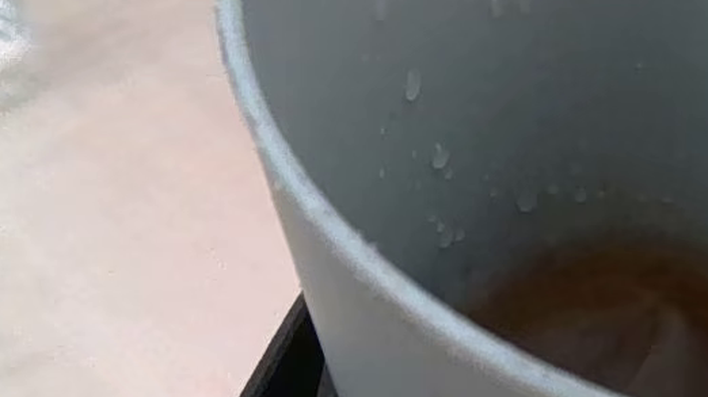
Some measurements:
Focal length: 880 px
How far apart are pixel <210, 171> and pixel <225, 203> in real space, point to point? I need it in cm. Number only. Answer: 3.0
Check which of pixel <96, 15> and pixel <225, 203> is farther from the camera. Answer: pixel <96, 15>
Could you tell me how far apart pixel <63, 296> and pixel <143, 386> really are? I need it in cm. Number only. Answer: 7.3
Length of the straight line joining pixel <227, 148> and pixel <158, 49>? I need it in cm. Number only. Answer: 11.8
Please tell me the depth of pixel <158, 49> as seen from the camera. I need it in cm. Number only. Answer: 58.8
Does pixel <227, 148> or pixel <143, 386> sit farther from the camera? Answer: pixel <227, 148>
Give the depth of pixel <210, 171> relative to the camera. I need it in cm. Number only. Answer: 48.9
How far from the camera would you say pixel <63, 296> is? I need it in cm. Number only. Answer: 43.2
